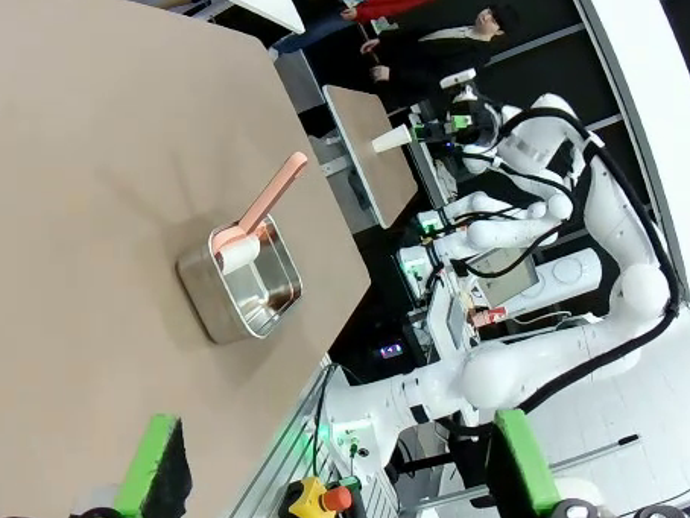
Distance of the spot at pixel [362, 269] from the lens (centimeters)? No need to be exact. Answer: I'd say 119 centimetres.
Let me know how far beyond the spot at pixel [151, 69] the spot at pixel [172, 25] sits along the viewing direction. Use centimeters. No need to be exact. Answer: Around 10 centimetres deeper.
Which is nearest the camera out of the spot at pixel [436, 284] and the spot at pixel [658, 413]? Answer: The spot at pixel [436, 284], by the look of it.
Taking 20 centimetres as the threshold, is the spot at pixel [139, 512] beyond it from the camera? Answer: No
Camera distance of the spot at pixel [187, 94] (centimeters)? No need to be exact. Answer: 74 centimetres from the camera.
